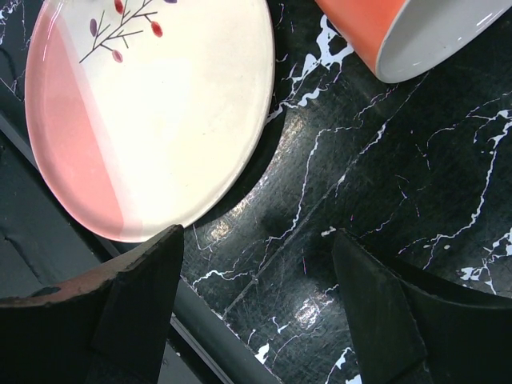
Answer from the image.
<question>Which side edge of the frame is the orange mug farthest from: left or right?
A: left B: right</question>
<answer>A</answer>
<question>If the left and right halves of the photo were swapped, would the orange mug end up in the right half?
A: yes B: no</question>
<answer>B</answer>
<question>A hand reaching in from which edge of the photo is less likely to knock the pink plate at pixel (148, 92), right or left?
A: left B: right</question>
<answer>B</answer>
